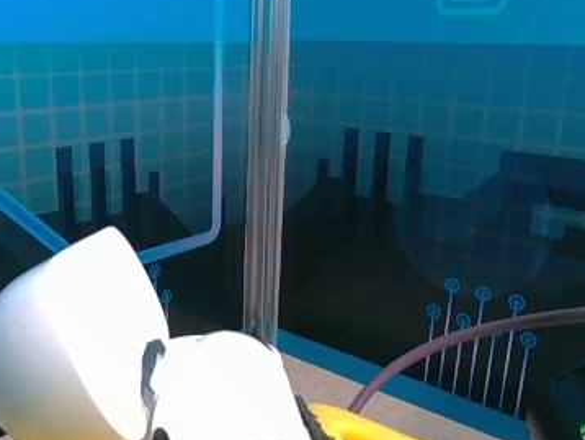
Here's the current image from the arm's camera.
camera depth of pixel (558, 64): 66.4cm
camera depth of pixel (216, 97): 81.2cm
camera depth of pixel (200, 184): 81.9cm
camera depth of pixel (507, 58): 69.0cm
